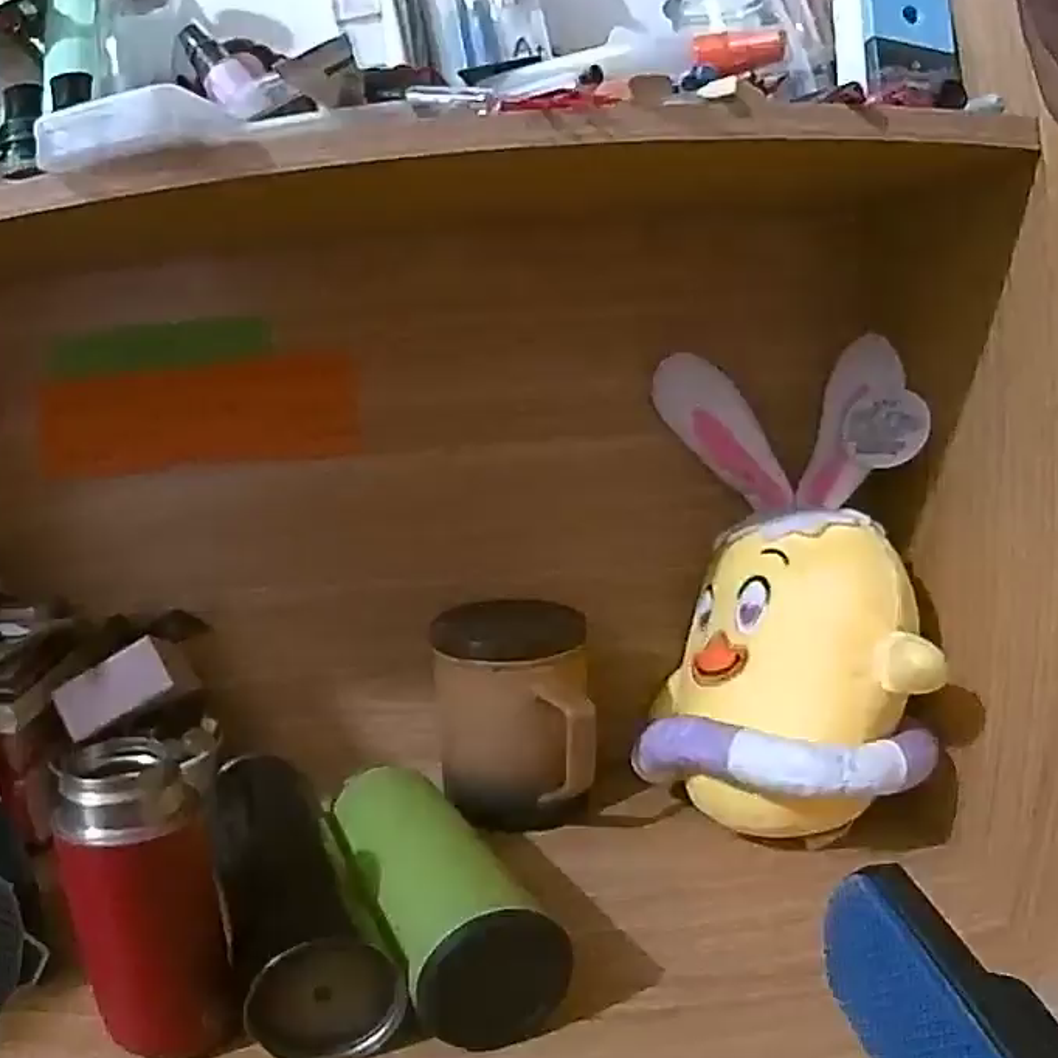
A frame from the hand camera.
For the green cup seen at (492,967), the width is 54 millimeters.
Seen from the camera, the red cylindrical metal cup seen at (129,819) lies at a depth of 336 millimeters.
